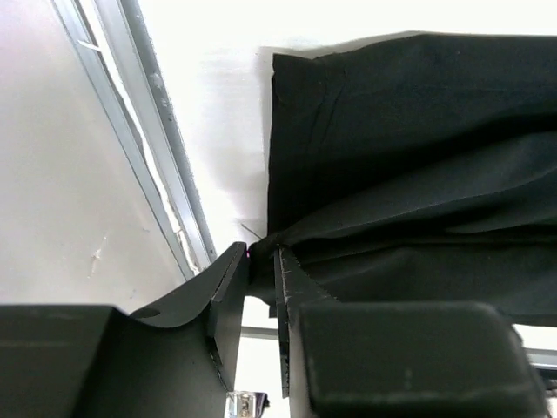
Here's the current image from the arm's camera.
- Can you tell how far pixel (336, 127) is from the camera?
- 14 centimetres
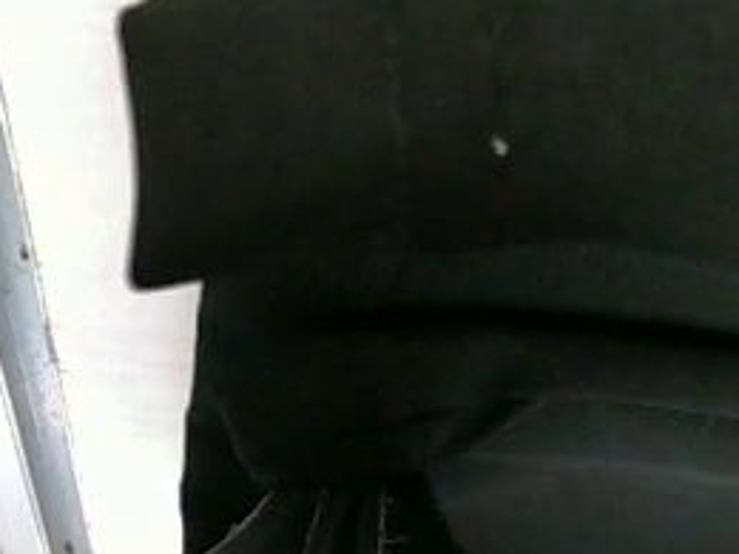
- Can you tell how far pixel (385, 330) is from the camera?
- 12 centimetres
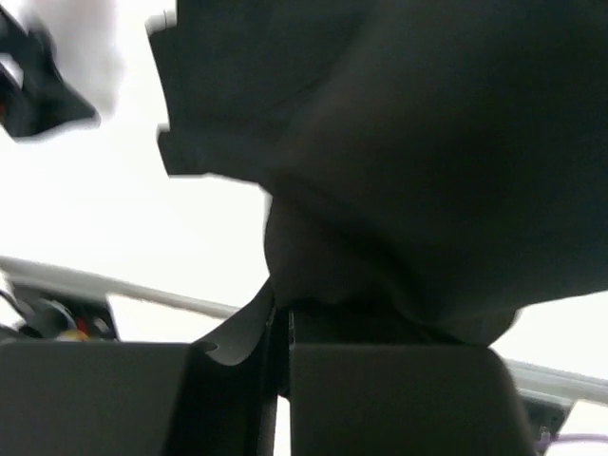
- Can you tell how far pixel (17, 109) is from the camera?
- 31 centimetres
